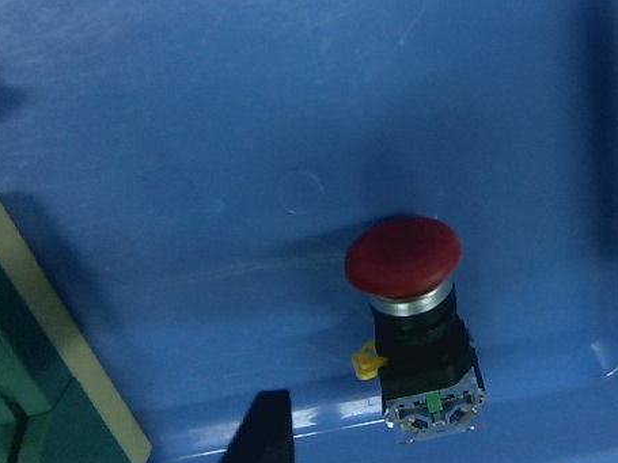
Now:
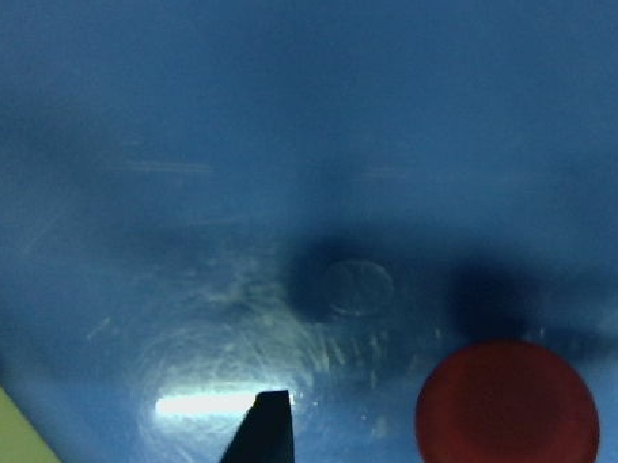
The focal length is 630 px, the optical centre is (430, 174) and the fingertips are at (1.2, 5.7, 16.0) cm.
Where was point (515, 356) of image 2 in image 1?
[406, 223]
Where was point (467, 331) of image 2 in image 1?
[374, 217]
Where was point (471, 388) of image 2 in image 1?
[376, 240]
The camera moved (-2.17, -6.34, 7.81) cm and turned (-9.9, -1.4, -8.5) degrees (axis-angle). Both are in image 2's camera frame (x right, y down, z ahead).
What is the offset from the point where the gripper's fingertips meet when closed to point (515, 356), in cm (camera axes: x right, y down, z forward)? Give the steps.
Match in image 1: (406, 223)
Lens distortion: small
Corrected for the turn = (406, 223) rotated by (9.9, 1.4, 8.5) degrees = (422, 111)
Parallax in y = 111 − 356 = -245 px
Pixels from centre = 111 − 174 = -63 px
Depth = (focal length × move down − pixels from centre × move ahead) / parallax = (630 × (-6.34) − (-63) × 7.81) / (-245) = (-3994.2 − (-492.03)) / (-245) = -3502.17 / (-245) = 14.3 cm
Right of the camera = (x − centre x) × depth / focal length = (515 − 430) × 14.3 / 630 = 1.9 cm
Down from the camera = (y − centre y) × depth / focal length = (356 − 174) × 14.3 / 630 = 4.1 cm
From the fingertips = (right, down, depth) − fingertips = (1.9, 4.1, 14.3) − (1.2, 5.7, 16.0) = (0.7, -1.6, -1.7) cm
Between the fingers? maybe
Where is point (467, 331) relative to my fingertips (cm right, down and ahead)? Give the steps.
Match in image 1: (374, 217)
Lens distortion: small
Corrected for the turn = (374, 217) rotated by (9.9, 1.4, 8.5) degrees = (392, 101)
Parallax in y = 101 − 331 = -230 px
Pixels from centre = 101 − 174 = -73 px
Depth = (focal length × move down − pixels from centre × move ahead) / parallax = (630 × (-6.34) − (-73) × 7.81) / (-230) = (-3994.2 − (-570.13)) / (-230) = -3424.07 / (-230) = 14.9 cm
Right of the camera = (x − centre x) × depth / focal length = (467 − 430) × 14.9 / 630 = 0.9 cm
Down from the camera = (y − centre y) × depth / focal length = (331 − 174) × 14.9 / 630 = 3.7 cm
From the fingertips = (right, down, depth) − fingertips = (0.9, 3.7, 14.9) − (1.2, 5.7, 16.0) = (-0.3, -2.0, -1.1) cm
Between the fingers? no
